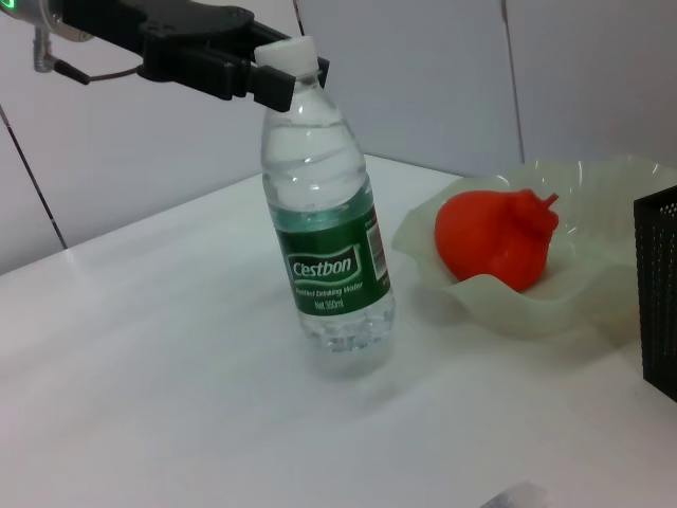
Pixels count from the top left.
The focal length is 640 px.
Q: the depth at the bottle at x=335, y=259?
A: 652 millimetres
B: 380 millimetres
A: B
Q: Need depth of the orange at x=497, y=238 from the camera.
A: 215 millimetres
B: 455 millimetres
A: B
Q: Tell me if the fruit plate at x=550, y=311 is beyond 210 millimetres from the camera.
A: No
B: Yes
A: B
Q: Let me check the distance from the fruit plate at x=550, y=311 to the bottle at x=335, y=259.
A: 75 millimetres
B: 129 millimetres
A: B
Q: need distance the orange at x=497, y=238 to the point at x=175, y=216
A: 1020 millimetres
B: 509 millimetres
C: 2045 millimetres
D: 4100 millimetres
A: B
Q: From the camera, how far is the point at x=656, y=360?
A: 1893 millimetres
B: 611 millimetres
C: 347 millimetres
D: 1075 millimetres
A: C
